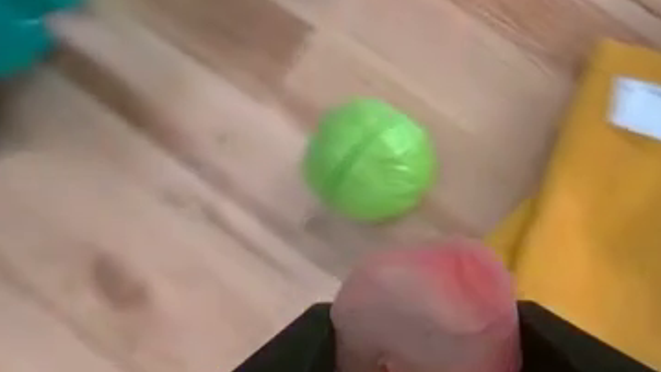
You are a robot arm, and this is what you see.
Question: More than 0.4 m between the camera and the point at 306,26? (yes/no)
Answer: No

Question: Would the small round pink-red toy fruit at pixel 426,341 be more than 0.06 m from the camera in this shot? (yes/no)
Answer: Yes

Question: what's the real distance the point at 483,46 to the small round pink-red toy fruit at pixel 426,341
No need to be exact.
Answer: 0.21 m

